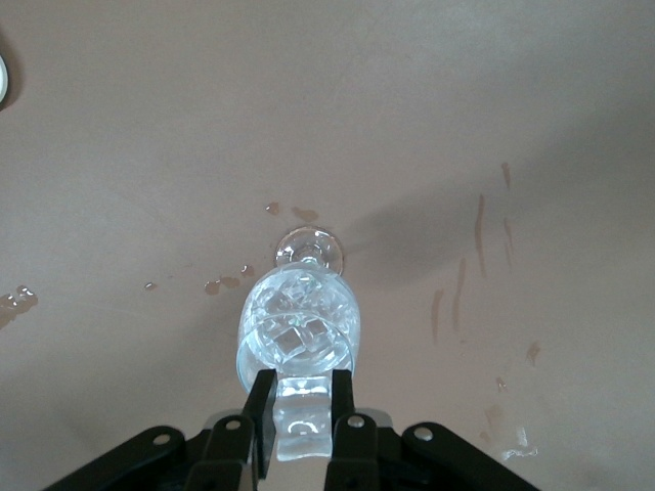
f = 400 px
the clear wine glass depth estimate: 18 centimetres
